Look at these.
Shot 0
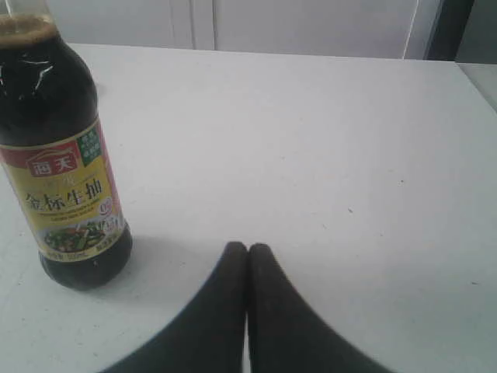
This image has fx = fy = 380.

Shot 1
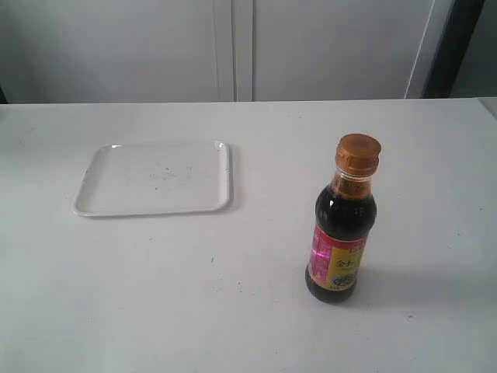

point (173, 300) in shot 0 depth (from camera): 283 mm.
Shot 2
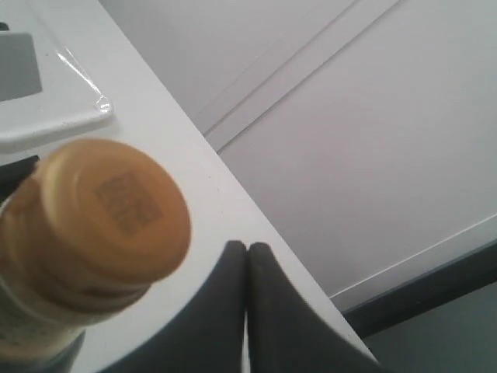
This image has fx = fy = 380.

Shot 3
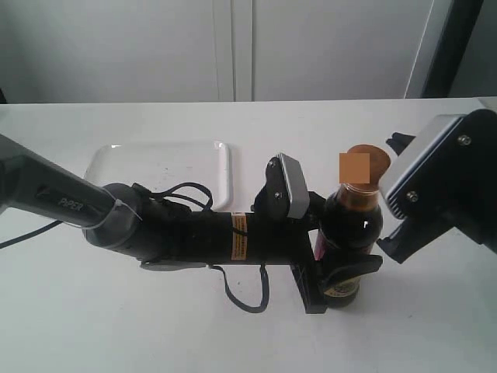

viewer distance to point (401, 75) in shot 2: 872 mm.
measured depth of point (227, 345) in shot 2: 66 mm.
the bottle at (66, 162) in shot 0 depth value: 225 mm.
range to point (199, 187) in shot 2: 555 mm.
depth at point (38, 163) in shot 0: 217 mm.
